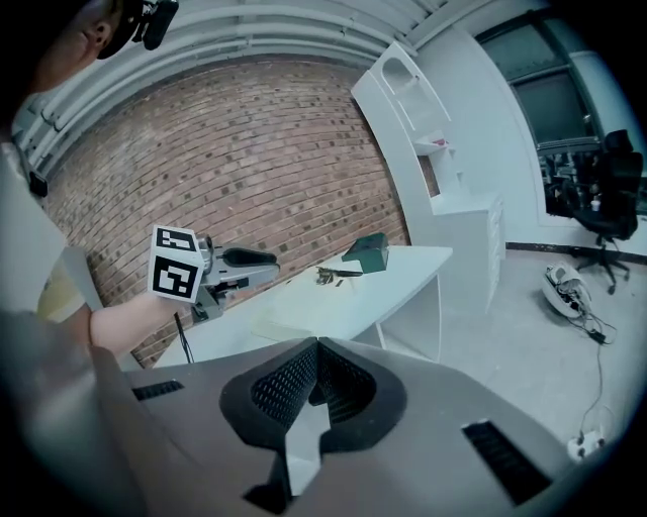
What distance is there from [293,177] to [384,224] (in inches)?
29.24

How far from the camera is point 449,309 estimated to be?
0.971 m

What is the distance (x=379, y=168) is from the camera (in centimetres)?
105.0

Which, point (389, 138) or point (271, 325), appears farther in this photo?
point (389, 138)

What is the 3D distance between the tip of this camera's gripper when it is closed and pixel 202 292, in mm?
179

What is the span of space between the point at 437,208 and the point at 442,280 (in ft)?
1.800

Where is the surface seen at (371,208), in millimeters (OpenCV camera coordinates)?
(374, -394, 1048)

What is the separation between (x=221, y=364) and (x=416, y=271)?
0.482 metres

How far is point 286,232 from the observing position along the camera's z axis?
844 mm

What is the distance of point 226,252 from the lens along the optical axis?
9.29 inches

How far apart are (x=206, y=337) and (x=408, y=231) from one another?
1451mm

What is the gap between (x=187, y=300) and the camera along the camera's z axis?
0.160 m

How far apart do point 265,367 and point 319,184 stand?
982 mm

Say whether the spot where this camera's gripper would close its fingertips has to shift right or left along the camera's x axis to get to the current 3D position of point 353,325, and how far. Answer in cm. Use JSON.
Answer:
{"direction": "right", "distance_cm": 7.9}

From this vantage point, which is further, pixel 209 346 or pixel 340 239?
pixel 340 239

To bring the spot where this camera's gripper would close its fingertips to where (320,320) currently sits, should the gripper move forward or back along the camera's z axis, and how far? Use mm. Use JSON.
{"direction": "forward", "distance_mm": 174}

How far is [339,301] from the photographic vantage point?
35.0 cm

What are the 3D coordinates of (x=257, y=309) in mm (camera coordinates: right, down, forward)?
(-266, 200, 606)

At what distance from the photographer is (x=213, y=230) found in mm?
695

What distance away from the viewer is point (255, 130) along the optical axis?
0.697 metres

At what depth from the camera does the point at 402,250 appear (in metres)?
0.574

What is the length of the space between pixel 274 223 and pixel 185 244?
0.686 m

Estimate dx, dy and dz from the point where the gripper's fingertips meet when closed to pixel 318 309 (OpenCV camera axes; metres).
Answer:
(0.004, 0.046, 0.205)

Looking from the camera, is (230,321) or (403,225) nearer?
(230,321)

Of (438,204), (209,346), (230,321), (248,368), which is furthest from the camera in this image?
(438,204)

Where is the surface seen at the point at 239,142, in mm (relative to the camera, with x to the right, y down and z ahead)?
(-461, -682, 677)

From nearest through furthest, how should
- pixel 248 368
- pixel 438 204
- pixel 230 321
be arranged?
pixel 248 368 < pixel 230 321 < pixel 438 204
